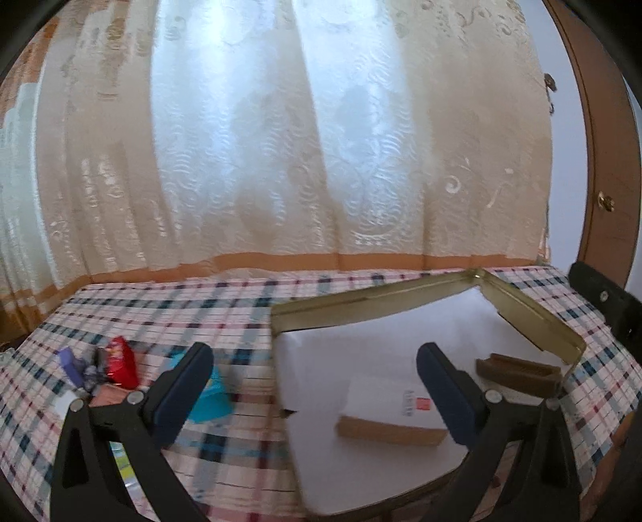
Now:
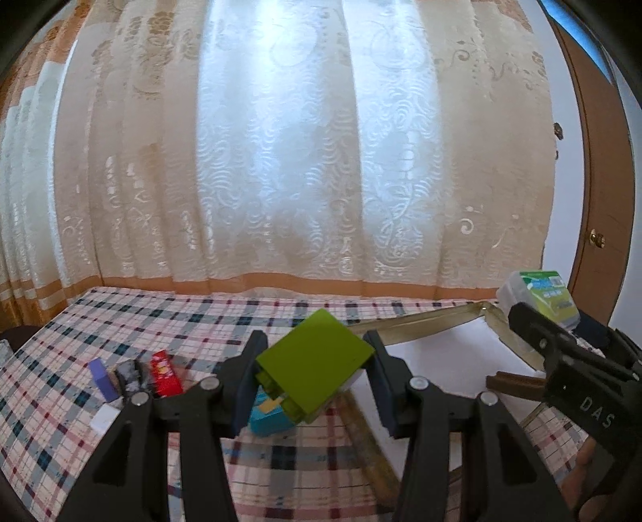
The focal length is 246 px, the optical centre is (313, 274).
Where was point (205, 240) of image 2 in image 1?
[171, 226]
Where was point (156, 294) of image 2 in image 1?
[136, 285]
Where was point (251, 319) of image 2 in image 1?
[216, 301]
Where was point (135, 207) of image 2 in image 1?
[109, 204]
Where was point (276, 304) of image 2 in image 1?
[244, 284]
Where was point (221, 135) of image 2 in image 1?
[174, 121]
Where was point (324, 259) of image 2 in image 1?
[290, 233]
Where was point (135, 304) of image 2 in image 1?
[115, 297]
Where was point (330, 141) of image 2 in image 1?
[280, 106]
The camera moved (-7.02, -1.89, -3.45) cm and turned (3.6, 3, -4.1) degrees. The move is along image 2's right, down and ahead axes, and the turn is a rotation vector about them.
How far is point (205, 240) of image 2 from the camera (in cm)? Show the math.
Match in image 1: (171, 226)
Lens distortion: too large to triangulate
Depth by eye ≈ 39.5 cm
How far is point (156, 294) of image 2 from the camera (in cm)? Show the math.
Match in image 1: (136, 285)
Lens distortion: too large to triangulate
Depth by eye ≈ 42.6 cm
